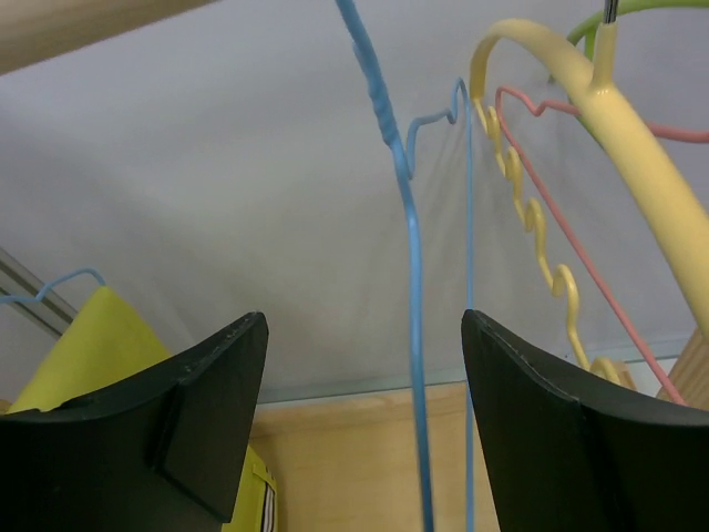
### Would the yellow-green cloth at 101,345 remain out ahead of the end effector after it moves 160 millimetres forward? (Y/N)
N.

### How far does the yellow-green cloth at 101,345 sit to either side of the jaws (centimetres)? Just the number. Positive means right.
-22.0

